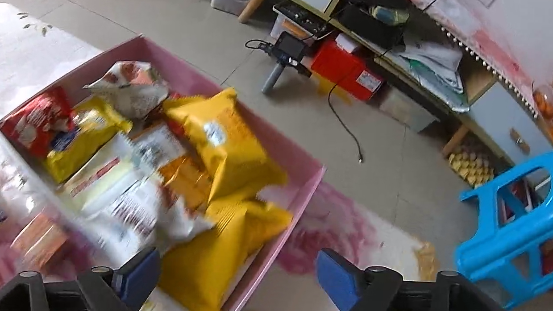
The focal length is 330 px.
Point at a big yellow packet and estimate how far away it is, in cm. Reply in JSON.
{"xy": [238, 163], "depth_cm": 26.4}
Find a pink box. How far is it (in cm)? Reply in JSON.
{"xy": [305, 171], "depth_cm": 33.3}
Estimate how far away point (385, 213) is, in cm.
83.9
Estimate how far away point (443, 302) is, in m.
0.066
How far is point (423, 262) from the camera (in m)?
0.367
